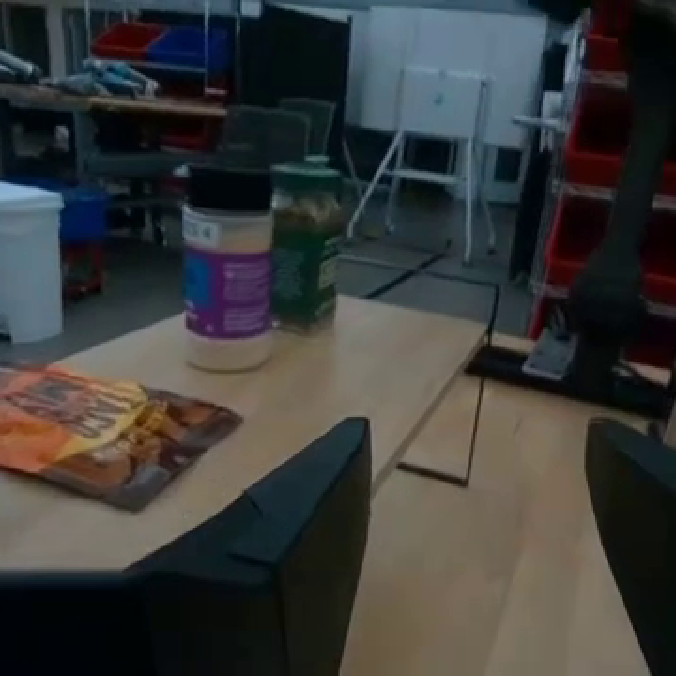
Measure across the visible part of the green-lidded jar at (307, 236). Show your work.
Physical size ≈ 11.4 cm
Edge pixels: (307, 160), (307, 331)
Size in pixels = 331 - 160 = 171 px
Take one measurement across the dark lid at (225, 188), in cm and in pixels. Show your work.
Physical size ≈ 4.2 cm
Edge pixels: (188, 186), (270, 192)
Size in pixels = √((270 - 188)² + (192 - 186)²) = 82 px
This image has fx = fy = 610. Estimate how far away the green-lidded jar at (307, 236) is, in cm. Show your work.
Distance from the camera = focal length · physical size / size in pixels = 610 · 11.4 / 171 = 40.7 cm
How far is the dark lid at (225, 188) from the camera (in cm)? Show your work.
Distance from the camera = focal length · physical size / size in pixels = 610 · 4.2 / 82 = 31.2 cm
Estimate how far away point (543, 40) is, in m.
4.465
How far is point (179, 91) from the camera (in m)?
4.468
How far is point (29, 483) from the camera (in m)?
0.228
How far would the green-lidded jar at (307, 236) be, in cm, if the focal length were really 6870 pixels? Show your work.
Distance from the camera = focal length · physical size / size in pixels = 6870 · 11.4 / 171 = 458.0 cm
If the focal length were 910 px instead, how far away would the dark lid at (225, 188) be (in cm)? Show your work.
Distance from the camera = focal length · physical size / size in pixels = 910 · 4.2 / 82 = 46.6 cm
